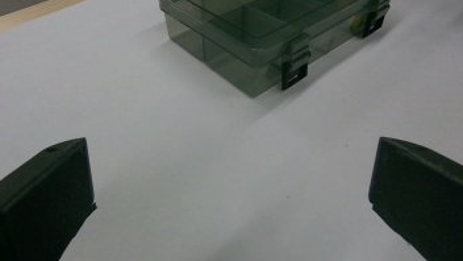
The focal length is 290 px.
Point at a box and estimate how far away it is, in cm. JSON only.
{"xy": [257, 19], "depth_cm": 24.3}
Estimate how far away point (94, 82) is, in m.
0.259
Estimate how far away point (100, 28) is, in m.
0.324
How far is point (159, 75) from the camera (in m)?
0.262
